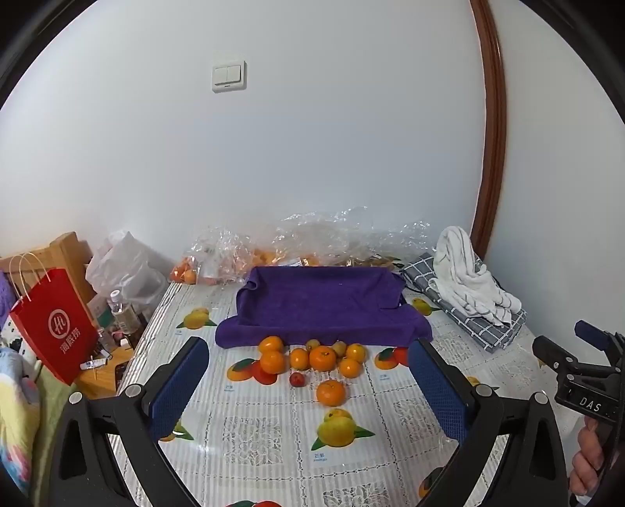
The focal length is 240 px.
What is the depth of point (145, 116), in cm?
44.6
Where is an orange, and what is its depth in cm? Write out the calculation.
Pixel: (322, 358)
Endpoints: (322, 345), (322, 371)
Size in the image = 371 - 345 = 26 px
Actual size ~ 4.1 cm
Distance = focal length * actual size / size in the image = 240 * 4.1 / 26 = 37.8 cm
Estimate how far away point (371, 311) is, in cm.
48.4
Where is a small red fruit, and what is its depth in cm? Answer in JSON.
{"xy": [298, 381], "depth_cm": 32.9}
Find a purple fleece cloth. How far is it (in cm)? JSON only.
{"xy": [352, 305], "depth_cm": 50.1}
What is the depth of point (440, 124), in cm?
52.5
